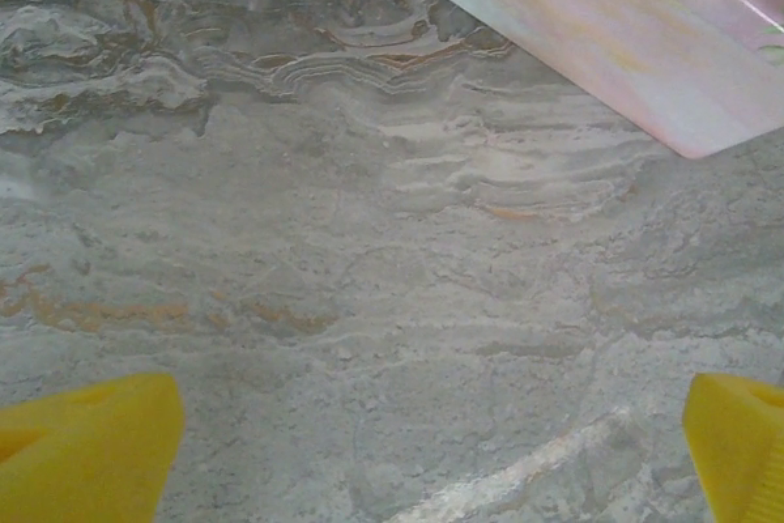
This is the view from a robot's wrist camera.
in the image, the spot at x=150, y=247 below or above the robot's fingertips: above
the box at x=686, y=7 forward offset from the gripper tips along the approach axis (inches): 4.6
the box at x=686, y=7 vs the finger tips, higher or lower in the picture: higher
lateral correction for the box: right
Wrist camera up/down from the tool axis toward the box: up
